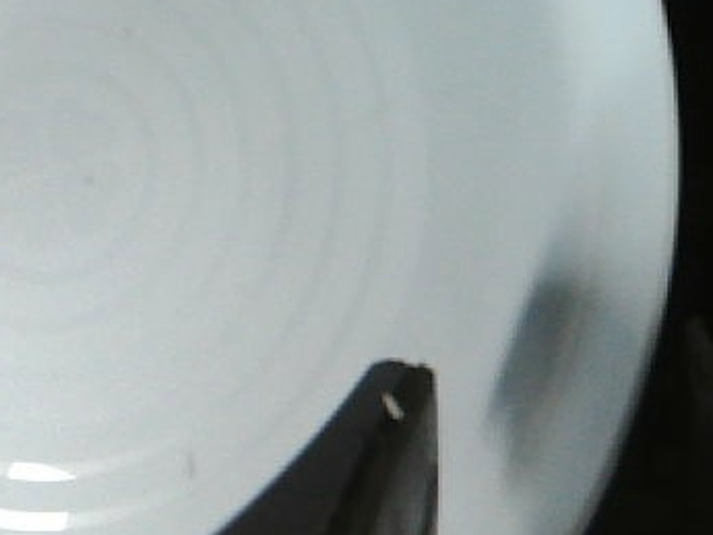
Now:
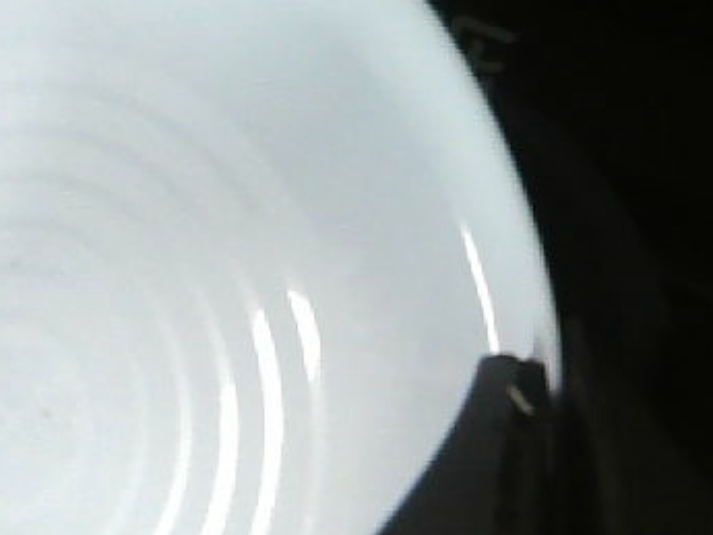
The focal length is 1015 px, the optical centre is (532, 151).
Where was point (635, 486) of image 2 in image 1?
on the gripper
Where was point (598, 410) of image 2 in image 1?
on the gripper
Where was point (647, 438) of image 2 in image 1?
on the gripper
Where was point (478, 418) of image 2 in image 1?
on the gripper
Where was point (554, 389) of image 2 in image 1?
on the gripper
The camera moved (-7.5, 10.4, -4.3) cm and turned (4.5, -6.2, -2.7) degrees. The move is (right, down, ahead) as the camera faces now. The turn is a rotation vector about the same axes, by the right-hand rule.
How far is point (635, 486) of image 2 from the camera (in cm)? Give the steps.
In image 1: it moves with the camera, so can't triangulate
Estimated depth ≈ 8.3 cm
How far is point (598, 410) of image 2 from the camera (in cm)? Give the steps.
In image 1: it moves with the camera, so can't triangulate
Estimated depth ≈ 9.6 cm
